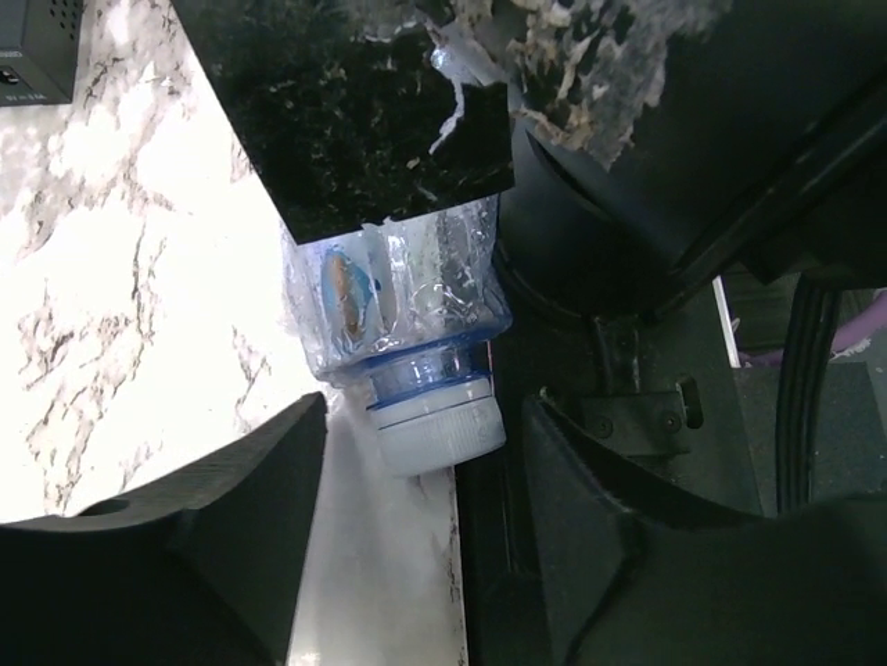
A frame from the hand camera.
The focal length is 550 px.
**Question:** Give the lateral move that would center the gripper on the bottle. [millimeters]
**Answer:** 4 millimeters to the left

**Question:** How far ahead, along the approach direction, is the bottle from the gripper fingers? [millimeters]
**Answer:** About 8 millimeters

